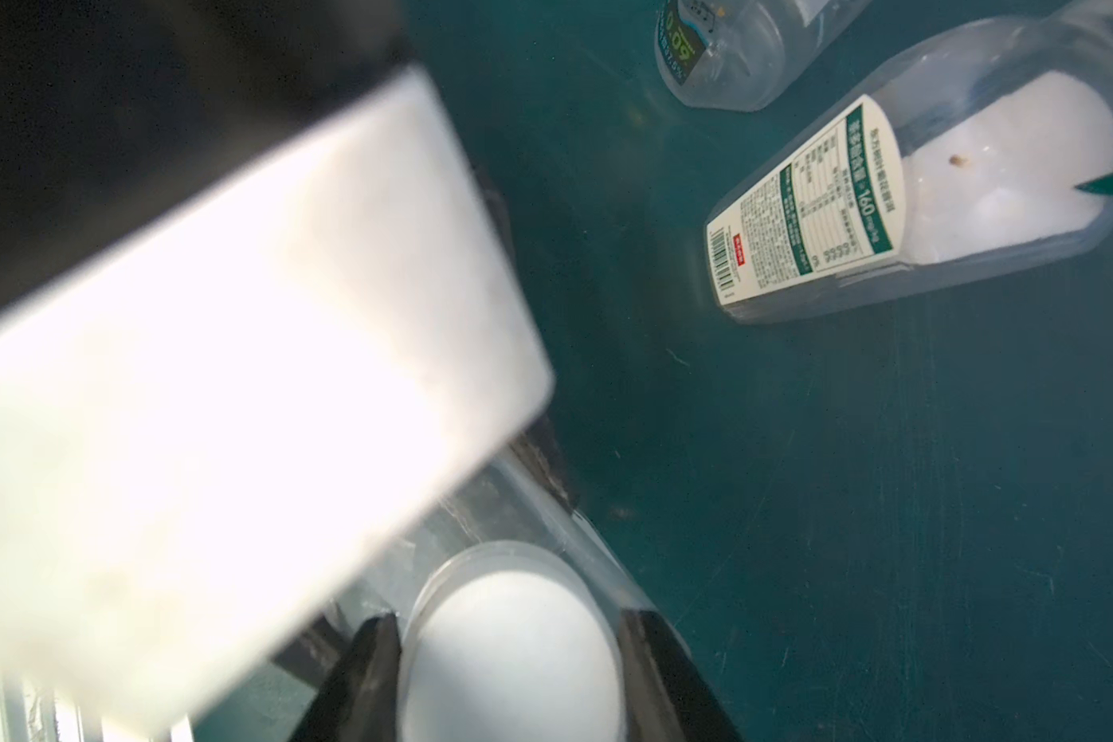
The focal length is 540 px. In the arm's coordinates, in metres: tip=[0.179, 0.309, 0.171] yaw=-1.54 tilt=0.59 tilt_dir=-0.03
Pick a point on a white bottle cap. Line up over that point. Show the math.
White bottle cap: at (512, 708)
Spot straight below the gripper: (496, 649)
Error right in the image ≈ 0.003 m
Error up in the image ≈ -0.005 m
Image right, in the arm's axes = (cos(yaw), sin(yaw)) = (cos(-1.54), sin(-1.54)) = (0.031, -1.000)
Image up, in the arm's axes = (-sin(yaw), cos(yaw)) = (1.000, 0.031)
Move = error right × image right + error up × image up = 0.003 × (0.031, -1.000) + (-0.005) × (1.000, 0.031) = (-0.005, -0.003) m
Goal = tip + move = (0.179, 0.309) + (-0.005, -0.003) = (0.174, 0.306) m
Distance to move = √((-0.005)² + (-0.003)²) = 0.006 m
Lined up already (within 0.02 m)? 0.006 < 0.02, so yes
